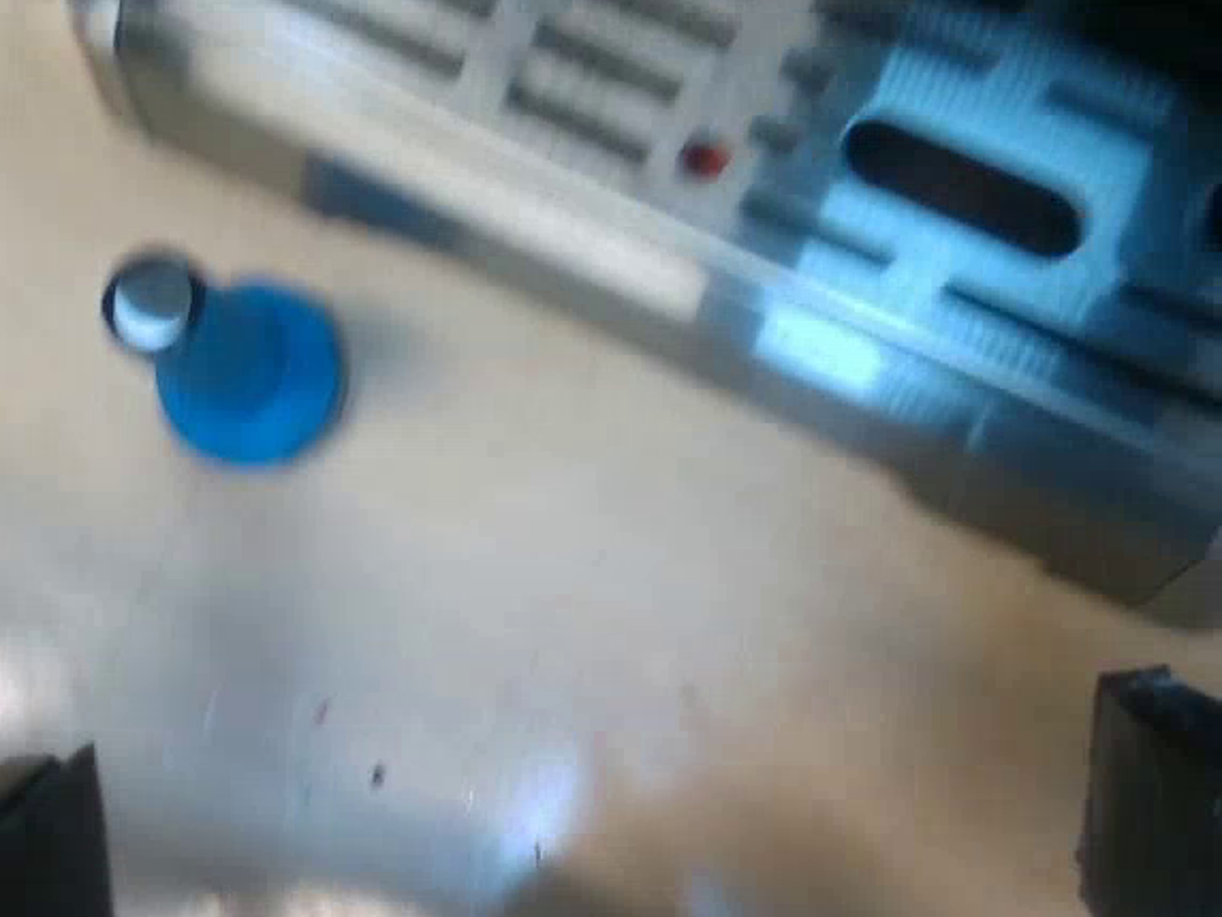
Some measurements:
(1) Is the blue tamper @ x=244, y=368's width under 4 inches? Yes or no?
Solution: yes
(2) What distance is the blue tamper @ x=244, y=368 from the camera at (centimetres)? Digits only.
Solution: 32.7
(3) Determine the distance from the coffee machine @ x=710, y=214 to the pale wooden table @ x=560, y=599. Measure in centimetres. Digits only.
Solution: 10.9
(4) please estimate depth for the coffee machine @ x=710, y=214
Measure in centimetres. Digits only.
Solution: 29.5
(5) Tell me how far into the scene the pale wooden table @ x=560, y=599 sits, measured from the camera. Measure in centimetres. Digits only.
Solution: 34.7
